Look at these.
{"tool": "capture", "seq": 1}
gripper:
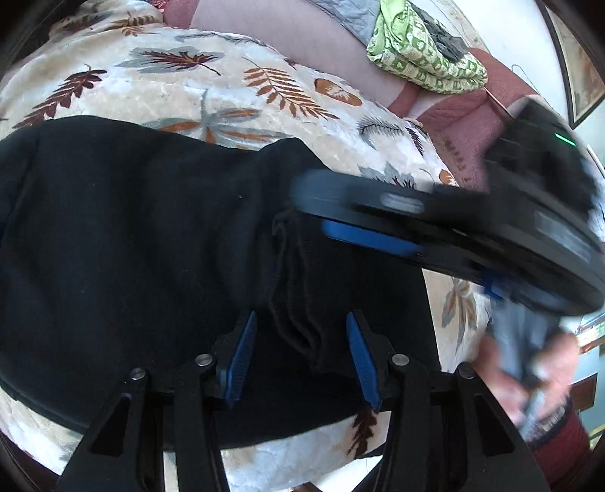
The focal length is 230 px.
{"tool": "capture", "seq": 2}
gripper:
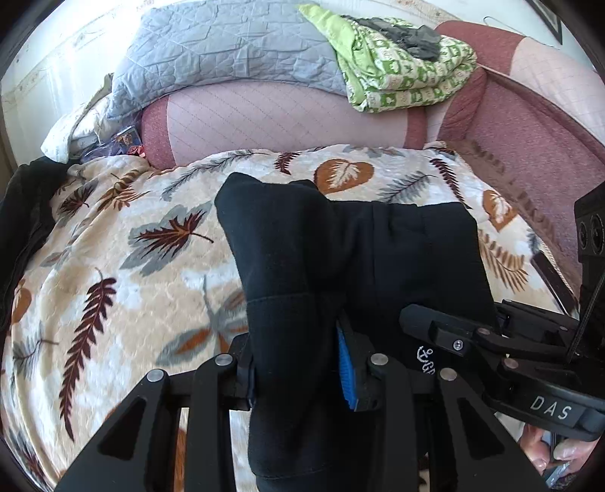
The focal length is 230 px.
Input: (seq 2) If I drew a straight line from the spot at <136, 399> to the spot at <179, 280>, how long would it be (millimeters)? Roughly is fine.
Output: Around 228 mm
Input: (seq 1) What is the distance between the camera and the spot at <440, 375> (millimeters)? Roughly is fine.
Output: Around 65 mm
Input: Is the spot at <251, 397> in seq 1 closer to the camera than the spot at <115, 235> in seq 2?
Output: Yes
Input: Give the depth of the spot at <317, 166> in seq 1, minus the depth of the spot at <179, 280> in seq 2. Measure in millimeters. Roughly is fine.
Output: -64 mm
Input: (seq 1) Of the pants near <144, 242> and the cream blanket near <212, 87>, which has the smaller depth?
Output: The pants
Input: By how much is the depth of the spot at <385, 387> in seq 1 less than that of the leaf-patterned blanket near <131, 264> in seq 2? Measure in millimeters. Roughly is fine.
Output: 201 mm
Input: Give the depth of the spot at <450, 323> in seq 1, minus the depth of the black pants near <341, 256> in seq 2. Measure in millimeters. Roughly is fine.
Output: 140 mm
